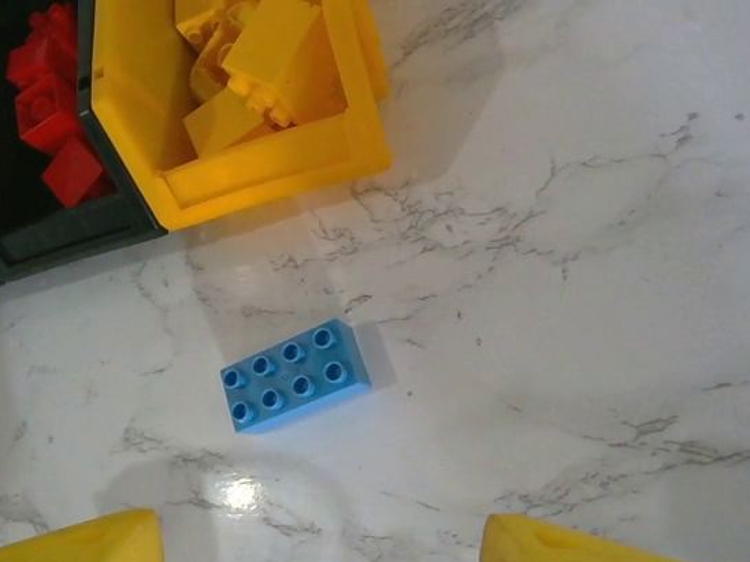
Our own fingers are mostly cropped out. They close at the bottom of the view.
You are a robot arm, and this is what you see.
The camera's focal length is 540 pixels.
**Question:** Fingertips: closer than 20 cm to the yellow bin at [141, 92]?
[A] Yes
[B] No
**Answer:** [B]

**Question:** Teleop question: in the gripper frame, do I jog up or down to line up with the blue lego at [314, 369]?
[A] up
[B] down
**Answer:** [B]

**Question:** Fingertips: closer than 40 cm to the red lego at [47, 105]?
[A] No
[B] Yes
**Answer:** [B]

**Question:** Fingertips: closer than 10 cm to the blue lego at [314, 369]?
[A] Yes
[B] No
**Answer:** [B]

